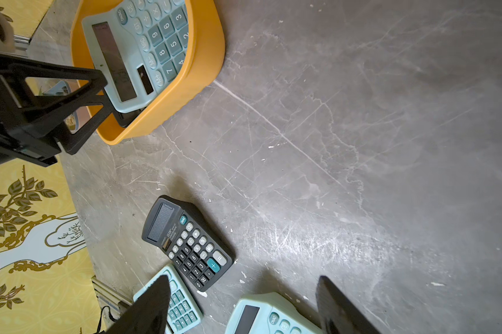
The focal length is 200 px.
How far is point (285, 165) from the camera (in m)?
0.224
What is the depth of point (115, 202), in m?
0.486
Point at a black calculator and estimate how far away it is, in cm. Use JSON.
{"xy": [176, 229], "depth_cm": 32.1}
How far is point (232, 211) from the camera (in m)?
0.282
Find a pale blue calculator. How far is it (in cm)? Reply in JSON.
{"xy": [265, 323], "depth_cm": 25.4}
